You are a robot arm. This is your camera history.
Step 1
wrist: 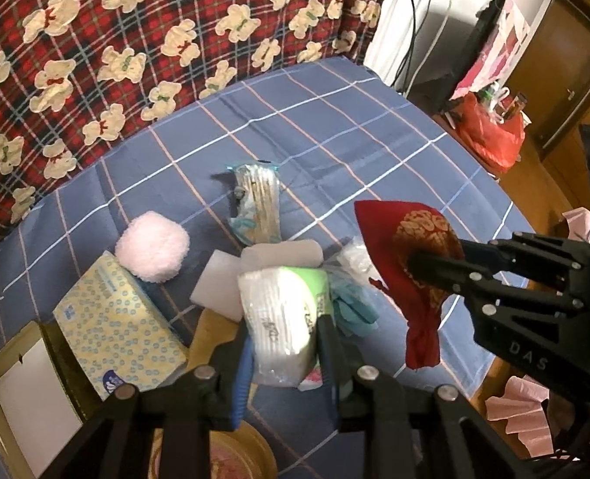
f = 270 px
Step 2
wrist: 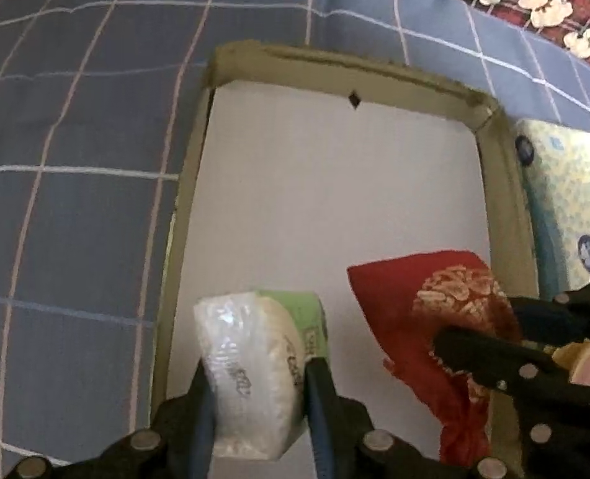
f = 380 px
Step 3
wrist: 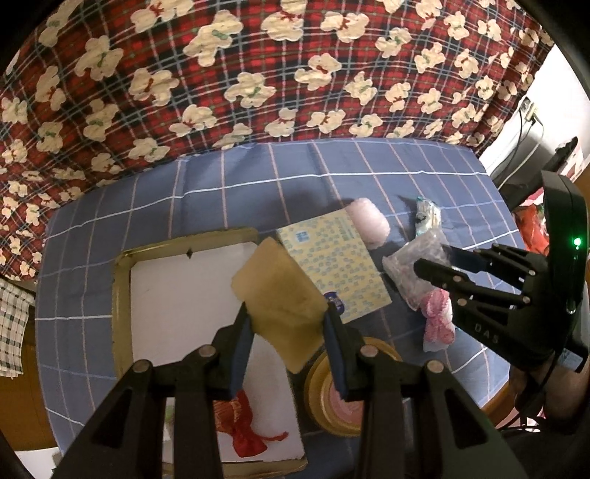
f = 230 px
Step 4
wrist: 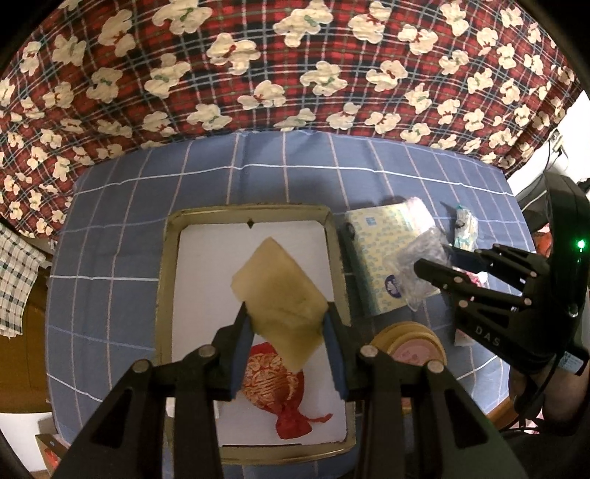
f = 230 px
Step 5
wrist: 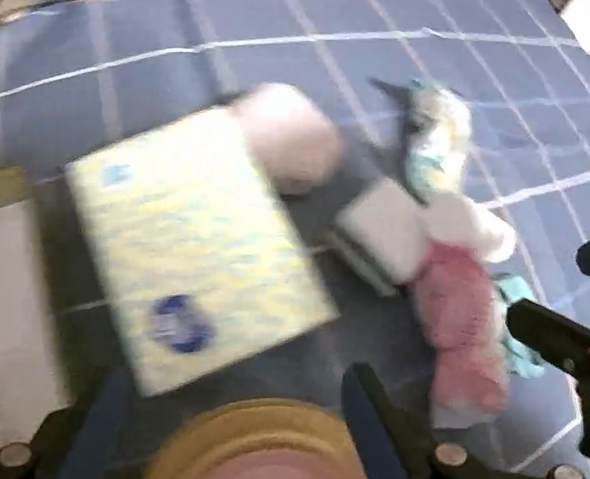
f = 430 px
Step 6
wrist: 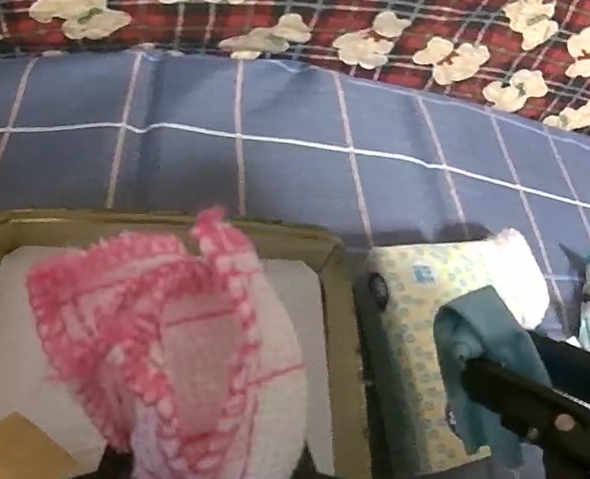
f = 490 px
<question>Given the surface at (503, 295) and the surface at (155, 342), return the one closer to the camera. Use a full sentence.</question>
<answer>The nearer to the camera, of the surface at (503, 295) and the surface at (155, 342), is the surface at (155, 342).</answer>
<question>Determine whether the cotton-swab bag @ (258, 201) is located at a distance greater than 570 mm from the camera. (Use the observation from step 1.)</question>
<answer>no</answer>
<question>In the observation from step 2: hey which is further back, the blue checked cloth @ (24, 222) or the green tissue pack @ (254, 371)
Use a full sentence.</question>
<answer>Of the blue checked cloth @ (24, 222) and the green tissue pack @ (254, 371), the one with the larger depth is the blue checked cloth.</answer>
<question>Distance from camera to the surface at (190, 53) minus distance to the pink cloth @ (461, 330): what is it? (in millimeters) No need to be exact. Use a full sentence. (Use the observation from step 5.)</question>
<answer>The additional distance from the camera to the surface at (190, 53), beyond the pink cloth @ (461, 330), is 87 mm.</answer>
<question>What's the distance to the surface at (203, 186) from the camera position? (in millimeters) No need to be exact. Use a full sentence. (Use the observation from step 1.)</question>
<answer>The depth of the surface at (203, 186) is 310 mm.</answer>
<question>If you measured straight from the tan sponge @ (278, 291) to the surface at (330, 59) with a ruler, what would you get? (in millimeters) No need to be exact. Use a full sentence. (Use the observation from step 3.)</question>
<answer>A straight line from the tan sponge @ (278, 291) to the surface at (330, 59) would be 349 mm long.</answer>
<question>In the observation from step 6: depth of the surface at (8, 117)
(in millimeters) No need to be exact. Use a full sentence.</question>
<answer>The surface at (8, 117) has a depth from the camera of 315 mm.</answer>
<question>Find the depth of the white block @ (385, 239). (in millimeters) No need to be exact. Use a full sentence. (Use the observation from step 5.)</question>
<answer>Along the camera's viewing axis, the white block @ (385, 239) is 244 mm out.</answer>
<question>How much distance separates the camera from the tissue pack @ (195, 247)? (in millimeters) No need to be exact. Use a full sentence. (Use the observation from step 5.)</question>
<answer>The distance between the lens and the tissue pack @ (195, 247) is 192 mm.</answer>
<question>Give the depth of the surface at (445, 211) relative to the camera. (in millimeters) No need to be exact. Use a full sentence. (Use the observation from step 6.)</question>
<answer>The camera sees the surface at (445, 211) at a depth of 378 mm.</answer>
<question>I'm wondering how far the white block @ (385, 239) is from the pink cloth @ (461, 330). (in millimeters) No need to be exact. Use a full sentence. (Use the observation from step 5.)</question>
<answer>The pink cloth @ (461, 330) and the white block @ (385, 239) sit about 68 mm from each other.</answer>
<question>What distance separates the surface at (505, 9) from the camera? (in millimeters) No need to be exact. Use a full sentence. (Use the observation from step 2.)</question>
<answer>In camera coordinates, the surface at (505, 9) has a depth of 354 mm.</answer>
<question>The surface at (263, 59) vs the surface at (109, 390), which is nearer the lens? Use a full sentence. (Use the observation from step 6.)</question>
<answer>In the comparison between the surface at (263, 59) and the surface at (109, 390), the closer to the camera is the surface at (109, 390).</answer>
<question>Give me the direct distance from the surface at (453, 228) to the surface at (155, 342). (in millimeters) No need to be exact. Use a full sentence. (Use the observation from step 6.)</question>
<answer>Going straight from the surface at (453, 228) to the surface at (155, 342) covers 324 mm.</answer>
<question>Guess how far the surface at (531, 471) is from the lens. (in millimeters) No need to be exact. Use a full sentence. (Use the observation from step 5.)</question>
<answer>The range from the camera to the surface at (531, 471) is 239 mm.</answer>
